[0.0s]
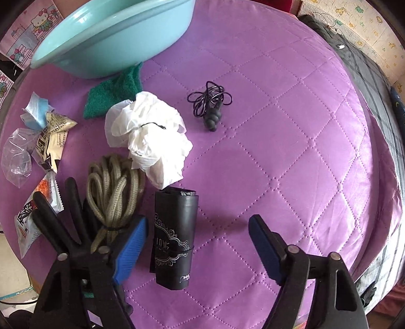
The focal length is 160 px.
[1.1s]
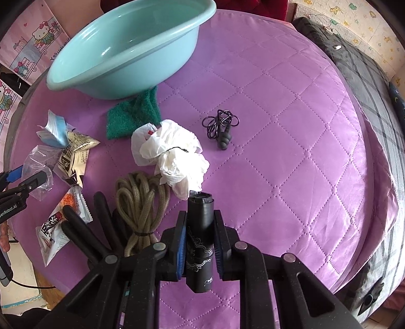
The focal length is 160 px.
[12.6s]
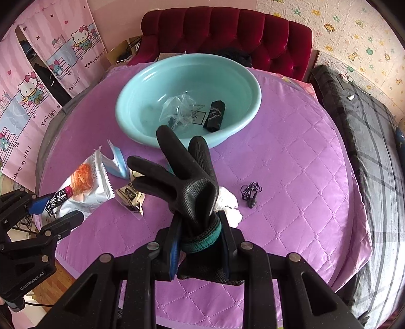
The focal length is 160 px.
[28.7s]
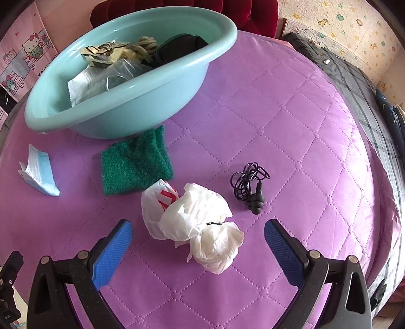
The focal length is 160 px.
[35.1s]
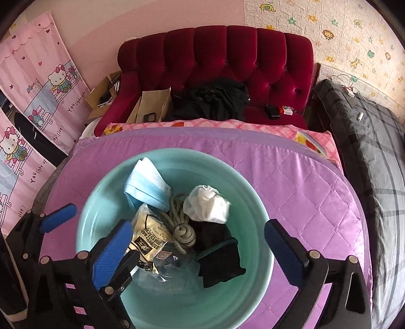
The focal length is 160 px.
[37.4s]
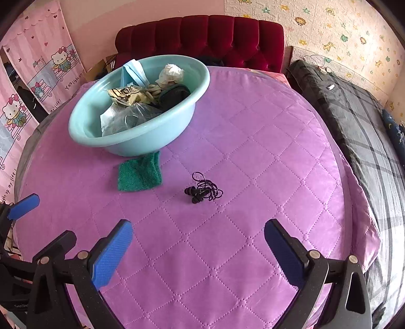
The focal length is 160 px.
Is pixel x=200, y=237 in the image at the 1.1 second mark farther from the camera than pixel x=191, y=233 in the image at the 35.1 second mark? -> No
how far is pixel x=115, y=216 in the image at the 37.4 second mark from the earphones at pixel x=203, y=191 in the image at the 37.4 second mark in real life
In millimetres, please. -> About 146mm
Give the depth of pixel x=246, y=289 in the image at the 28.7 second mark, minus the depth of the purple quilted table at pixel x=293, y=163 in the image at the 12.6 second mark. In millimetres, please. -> -171mm
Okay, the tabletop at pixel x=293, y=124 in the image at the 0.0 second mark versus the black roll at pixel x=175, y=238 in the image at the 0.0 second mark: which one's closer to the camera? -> The black roll
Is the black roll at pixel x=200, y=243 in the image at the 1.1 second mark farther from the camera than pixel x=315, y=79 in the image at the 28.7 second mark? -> No
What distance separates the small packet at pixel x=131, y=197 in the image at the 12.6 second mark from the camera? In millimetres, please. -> About 252mm
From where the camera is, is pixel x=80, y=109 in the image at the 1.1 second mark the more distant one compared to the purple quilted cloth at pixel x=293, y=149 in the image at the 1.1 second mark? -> Yes
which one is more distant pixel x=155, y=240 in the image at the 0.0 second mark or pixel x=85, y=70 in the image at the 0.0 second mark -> Pixel x=85, y=70 in the image at the 0.0 second mark
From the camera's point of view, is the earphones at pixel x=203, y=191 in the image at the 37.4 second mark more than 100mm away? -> Yes
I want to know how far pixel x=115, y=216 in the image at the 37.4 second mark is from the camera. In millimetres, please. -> About 216mm
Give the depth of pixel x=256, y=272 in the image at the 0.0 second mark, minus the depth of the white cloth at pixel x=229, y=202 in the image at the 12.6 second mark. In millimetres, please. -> -115mm
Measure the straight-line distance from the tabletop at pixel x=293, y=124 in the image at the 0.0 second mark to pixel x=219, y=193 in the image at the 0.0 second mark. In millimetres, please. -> About 102mm
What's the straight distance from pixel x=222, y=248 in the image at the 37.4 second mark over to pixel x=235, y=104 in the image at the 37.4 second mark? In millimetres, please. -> About 275mm
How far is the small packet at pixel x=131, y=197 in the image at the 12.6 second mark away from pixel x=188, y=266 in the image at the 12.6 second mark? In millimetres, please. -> About 190mm
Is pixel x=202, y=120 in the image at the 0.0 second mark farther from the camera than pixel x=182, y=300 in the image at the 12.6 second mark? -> No
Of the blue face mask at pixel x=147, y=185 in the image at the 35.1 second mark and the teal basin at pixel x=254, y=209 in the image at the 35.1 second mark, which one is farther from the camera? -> The blue face mask
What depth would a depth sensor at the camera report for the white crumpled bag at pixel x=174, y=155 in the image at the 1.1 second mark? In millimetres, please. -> About 125mm
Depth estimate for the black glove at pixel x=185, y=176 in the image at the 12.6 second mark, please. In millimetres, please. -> About 121mm
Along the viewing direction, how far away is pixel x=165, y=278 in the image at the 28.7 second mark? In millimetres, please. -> About 118mm
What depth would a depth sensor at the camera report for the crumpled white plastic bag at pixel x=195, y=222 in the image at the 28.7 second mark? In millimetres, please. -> About 94mm
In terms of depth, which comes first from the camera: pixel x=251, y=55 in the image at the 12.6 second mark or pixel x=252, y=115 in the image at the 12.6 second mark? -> Pixel x=252, y=115 in the image at the 12.6 second mark
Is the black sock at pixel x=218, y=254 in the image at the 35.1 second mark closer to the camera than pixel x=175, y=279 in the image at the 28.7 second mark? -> No
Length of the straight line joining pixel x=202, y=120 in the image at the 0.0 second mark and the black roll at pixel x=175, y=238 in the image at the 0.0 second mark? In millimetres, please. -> About 102mm
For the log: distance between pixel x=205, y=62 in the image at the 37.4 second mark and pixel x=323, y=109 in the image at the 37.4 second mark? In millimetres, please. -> About 756mm
